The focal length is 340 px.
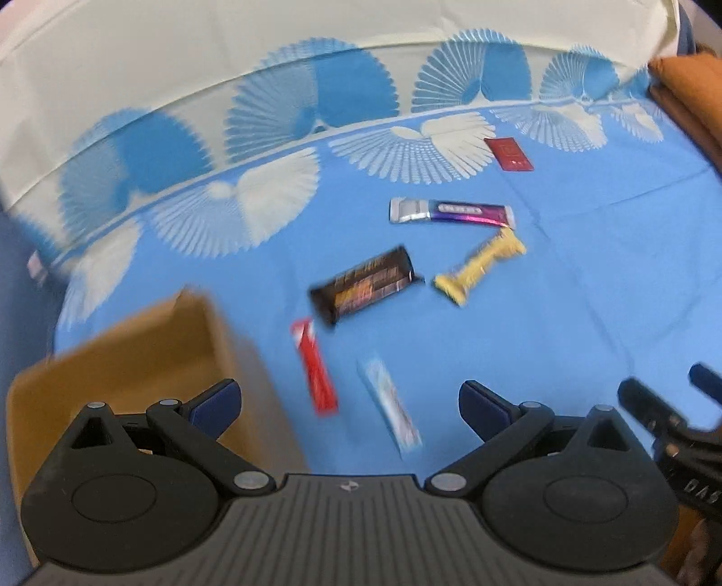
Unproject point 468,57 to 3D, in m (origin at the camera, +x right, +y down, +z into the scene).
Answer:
(0.192, -0.404, 0.426)

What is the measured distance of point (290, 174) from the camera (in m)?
0.456

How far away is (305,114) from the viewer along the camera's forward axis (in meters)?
0.436

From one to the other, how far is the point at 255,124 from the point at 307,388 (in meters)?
0.366

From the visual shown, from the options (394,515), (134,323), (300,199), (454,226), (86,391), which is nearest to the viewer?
(394,515)

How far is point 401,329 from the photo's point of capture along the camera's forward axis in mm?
339

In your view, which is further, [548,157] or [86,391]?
[548,157]

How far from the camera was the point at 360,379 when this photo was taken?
12.62 inches

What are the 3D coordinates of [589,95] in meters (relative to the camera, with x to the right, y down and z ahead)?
(0.532, -0.463, 0.505)

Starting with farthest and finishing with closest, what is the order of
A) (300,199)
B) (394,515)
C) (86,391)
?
(300,199) → (86,391) → (394,515)

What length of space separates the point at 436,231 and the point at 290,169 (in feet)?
0.755

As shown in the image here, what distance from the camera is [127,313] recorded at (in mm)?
384

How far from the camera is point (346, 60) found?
0.391 meters

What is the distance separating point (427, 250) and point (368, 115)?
257 mm

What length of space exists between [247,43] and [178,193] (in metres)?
0.246

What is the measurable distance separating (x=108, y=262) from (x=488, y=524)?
568mm

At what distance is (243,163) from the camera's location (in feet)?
1.498

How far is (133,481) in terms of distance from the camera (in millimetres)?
50

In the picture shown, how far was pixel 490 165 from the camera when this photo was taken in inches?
17.22

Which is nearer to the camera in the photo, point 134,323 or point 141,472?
point 141,472

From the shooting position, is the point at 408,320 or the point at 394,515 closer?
the point at 394,515

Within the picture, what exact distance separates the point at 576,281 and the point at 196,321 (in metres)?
0.409

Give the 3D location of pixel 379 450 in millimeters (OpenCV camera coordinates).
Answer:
(24, 137, 286)
